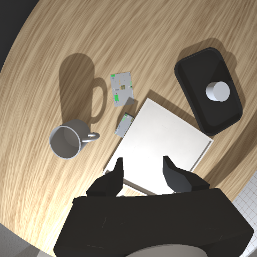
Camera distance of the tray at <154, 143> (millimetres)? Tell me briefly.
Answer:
The tray at <154, 143> sits 457 millimetres from the camera.
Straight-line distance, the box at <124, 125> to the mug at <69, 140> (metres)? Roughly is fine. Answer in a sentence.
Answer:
The vector from the box at <124, 125> to the mug at <69, 140> has a length of 0.17 metres.
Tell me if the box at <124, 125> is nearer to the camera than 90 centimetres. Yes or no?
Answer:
Yes.
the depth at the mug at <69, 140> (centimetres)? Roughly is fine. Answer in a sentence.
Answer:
The distance from the camera to the mug at <69, 140> is 46 centimetres.
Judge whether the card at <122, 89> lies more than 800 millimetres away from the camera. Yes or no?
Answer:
No.
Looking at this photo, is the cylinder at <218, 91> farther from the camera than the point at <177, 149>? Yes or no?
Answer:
No.
